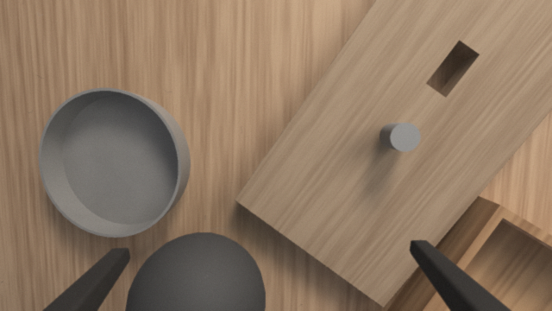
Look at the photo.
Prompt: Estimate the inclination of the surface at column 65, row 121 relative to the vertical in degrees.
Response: 5

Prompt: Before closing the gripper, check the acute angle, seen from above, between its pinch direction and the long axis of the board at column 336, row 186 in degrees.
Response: 54

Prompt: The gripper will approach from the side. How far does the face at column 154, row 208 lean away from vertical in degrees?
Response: 90

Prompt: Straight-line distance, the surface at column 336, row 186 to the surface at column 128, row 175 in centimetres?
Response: 12.2

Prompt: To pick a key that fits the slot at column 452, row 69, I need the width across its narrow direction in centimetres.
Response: 1.2

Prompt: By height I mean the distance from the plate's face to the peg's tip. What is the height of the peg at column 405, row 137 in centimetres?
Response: 1.9

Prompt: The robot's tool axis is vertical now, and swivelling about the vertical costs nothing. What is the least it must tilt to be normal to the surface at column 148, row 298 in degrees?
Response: 37

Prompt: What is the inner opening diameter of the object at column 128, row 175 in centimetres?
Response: 8.0

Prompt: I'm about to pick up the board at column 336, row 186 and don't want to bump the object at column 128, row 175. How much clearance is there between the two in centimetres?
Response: 3.1

